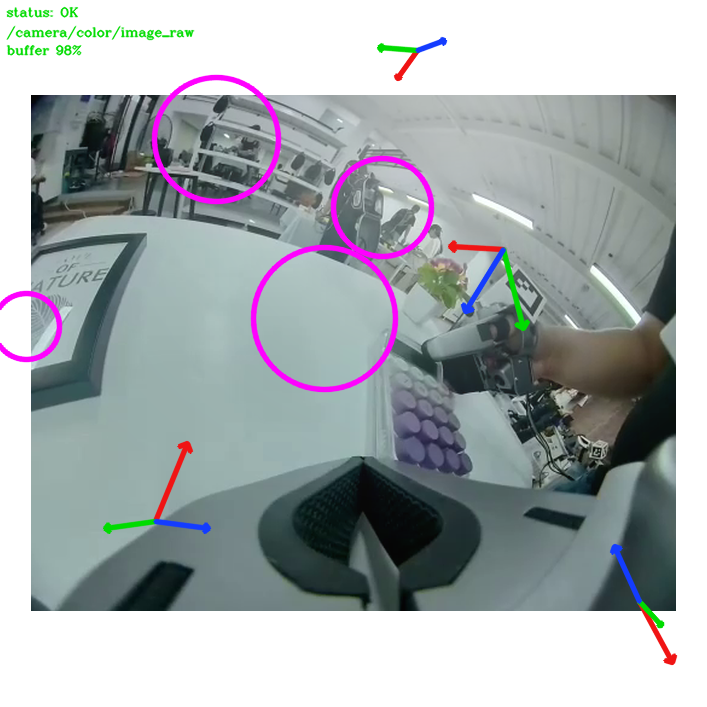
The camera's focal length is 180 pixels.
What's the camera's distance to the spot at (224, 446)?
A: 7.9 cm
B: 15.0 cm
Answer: A
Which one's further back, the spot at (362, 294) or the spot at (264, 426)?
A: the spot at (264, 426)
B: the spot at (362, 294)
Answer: B
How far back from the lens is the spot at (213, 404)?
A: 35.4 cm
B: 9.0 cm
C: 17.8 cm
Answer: B
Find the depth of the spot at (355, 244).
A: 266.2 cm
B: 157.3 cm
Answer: B
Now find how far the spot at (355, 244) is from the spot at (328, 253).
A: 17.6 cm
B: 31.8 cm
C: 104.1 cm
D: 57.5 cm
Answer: B
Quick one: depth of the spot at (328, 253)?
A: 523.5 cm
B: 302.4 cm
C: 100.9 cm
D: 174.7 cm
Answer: D
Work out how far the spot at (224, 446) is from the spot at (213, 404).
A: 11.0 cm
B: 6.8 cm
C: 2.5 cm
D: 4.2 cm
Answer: C
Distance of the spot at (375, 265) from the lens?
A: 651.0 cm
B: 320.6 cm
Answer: B
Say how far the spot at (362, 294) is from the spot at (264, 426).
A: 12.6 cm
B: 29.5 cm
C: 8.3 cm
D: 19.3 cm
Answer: B
